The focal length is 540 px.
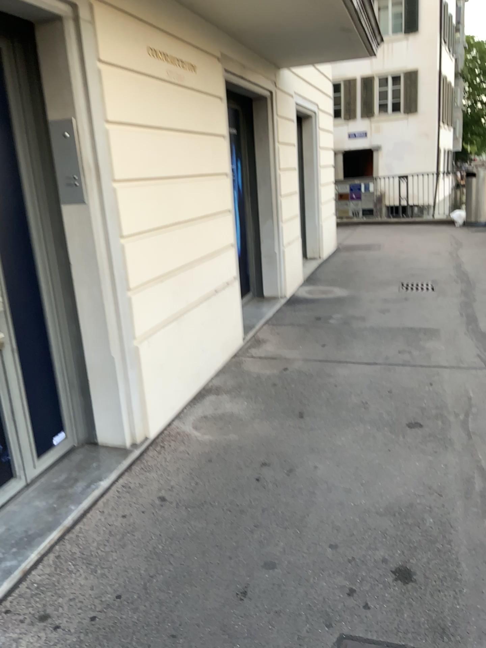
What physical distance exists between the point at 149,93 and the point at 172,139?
347 millimetres

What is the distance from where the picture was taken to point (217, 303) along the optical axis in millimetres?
4113

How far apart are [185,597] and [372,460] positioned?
3.86ft

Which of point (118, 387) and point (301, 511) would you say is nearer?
point (301, 511)

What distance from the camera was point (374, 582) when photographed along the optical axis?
1914 mm

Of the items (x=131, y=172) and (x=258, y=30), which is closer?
(x=131, y=172)

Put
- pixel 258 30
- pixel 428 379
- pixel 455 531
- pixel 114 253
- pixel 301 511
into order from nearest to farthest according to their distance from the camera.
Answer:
pixel 455 531 < pixel 301 511 < pixel 114 253 < pixel 428 379 < pixel 258 30

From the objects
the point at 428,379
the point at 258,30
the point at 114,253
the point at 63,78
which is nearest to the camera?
the point at 63,78

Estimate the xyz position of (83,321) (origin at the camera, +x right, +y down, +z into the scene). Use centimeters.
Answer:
(-82, 0, 278)

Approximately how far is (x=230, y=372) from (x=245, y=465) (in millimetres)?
1320

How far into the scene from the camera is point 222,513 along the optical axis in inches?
91.7

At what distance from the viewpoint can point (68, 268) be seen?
2.76 m

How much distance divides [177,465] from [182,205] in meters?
1.63

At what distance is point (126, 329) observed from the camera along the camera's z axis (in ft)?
9.37

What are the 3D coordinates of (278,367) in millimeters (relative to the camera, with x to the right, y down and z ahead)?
(254, 331, 4004)

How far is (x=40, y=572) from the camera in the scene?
6.72ft

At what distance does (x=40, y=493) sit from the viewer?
251cm

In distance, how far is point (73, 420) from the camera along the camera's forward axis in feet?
9.52

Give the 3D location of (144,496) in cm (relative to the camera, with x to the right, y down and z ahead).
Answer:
(-46, 80, 249)

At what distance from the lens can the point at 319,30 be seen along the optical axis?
4219 mm

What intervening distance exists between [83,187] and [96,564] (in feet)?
5.42

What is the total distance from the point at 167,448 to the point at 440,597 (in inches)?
61.3

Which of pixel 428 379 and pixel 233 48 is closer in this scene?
pixel 428 379
